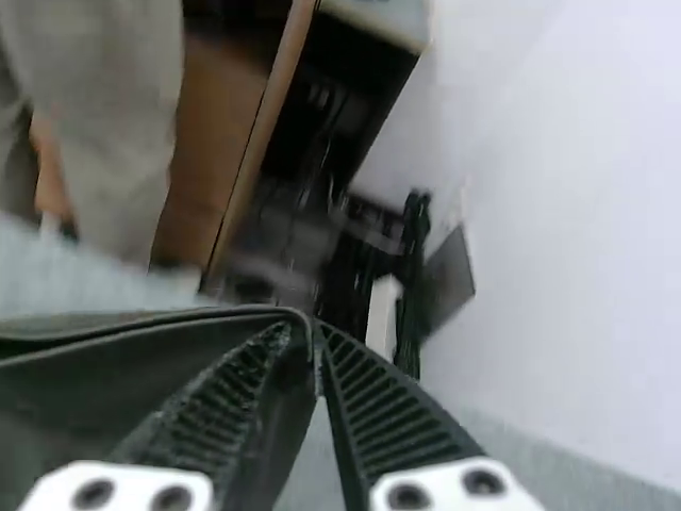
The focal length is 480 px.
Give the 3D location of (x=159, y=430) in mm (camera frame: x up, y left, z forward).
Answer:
(-32, 31, 85)

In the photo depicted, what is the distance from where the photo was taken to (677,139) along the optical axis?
614 millimetres

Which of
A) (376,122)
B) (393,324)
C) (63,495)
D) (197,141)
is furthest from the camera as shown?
(376,122)

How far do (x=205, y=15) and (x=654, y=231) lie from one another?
2.461 feet

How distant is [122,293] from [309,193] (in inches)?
42.57

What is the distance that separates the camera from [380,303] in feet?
3.599

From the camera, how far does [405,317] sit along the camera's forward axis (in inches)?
41.77

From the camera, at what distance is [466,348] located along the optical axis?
90.5 centimetres

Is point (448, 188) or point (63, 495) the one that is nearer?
point (63, 495)

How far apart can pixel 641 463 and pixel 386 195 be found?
99.3 centimetres

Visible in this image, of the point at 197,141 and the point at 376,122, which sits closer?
the point at 197,141

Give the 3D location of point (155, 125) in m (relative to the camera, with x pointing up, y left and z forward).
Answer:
(0.173, 0.249, 0.677)

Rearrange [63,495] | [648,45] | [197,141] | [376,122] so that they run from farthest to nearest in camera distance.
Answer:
[376,122]
[197,141]
[648,45]
[63,495]

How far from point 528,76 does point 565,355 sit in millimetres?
643

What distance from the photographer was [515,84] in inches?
42.46

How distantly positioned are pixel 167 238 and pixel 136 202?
0.309m

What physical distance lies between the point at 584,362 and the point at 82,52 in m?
0.717

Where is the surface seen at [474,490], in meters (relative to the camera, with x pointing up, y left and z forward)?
(-0.037, -0.021, 0.075)

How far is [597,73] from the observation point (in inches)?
32.05

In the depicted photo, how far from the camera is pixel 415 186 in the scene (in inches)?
52.88

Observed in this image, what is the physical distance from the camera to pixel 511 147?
3.317 feet

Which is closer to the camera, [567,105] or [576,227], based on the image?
[576,227]

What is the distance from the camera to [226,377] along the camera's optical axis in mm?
100
